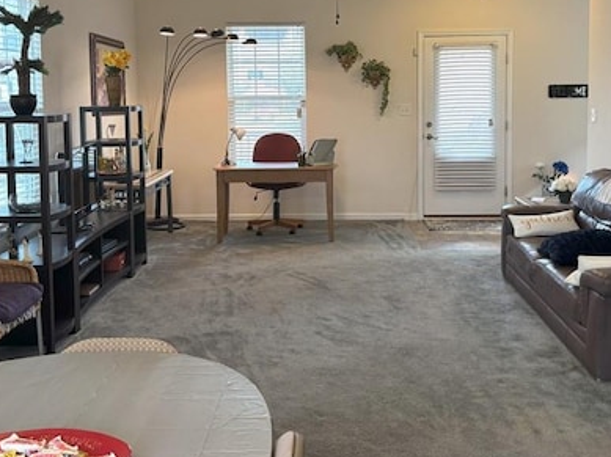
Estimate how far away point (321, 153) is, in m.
6.922
